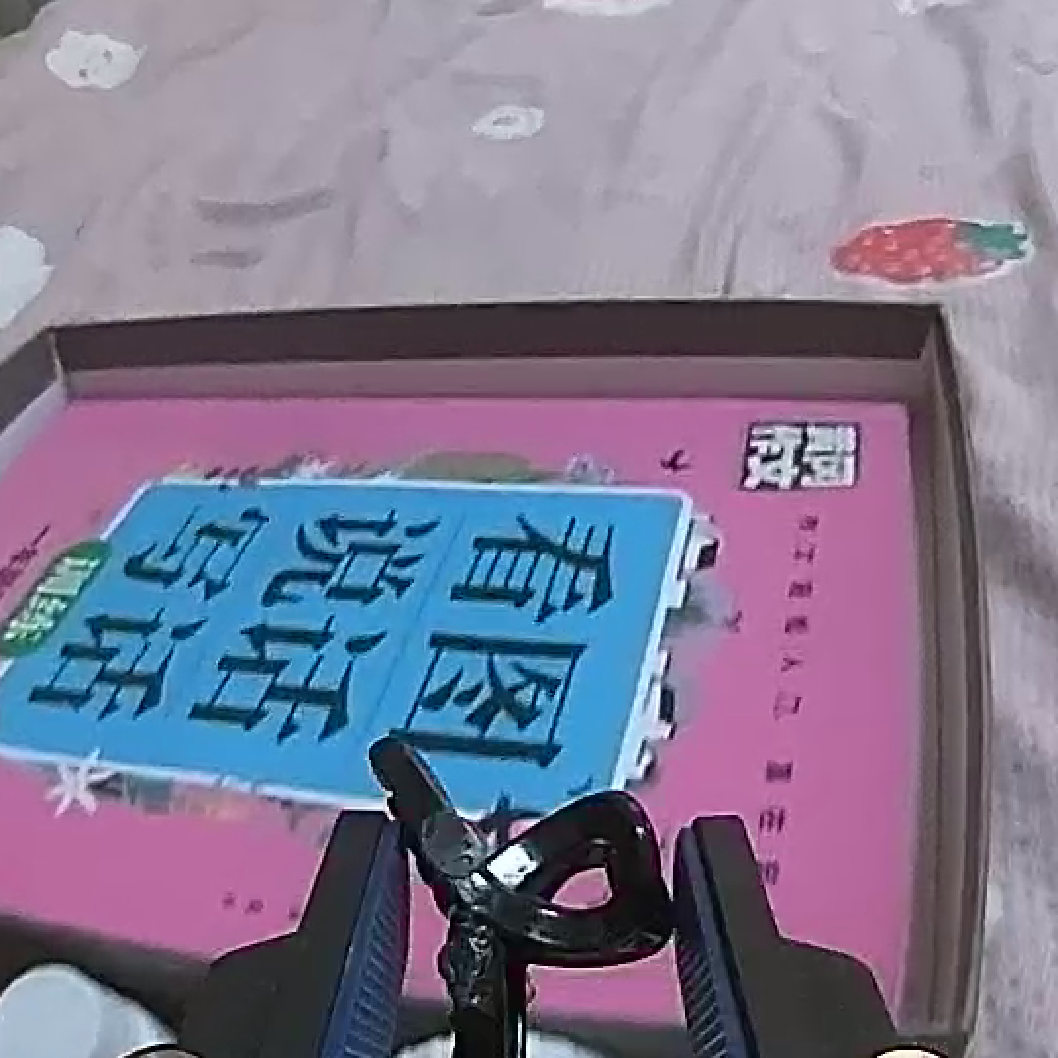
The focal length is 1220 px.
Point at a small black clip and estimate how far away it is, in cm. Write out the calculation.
Location: (499, 894)
Edge pixels: (443, 936), (667, 883)
Apparent size = sqrt((667 - 443)**2 + (936 - 883)**2) = 230 px
Actual size ~ 2.2 cm
Distance = focal length * actual size / apparent size = 1220 * 2.2 / 230 = 11.7 cm
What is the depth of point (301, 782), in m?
0.253
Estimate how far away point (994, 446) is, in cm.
31.3
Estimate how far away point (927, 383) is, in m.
0.331
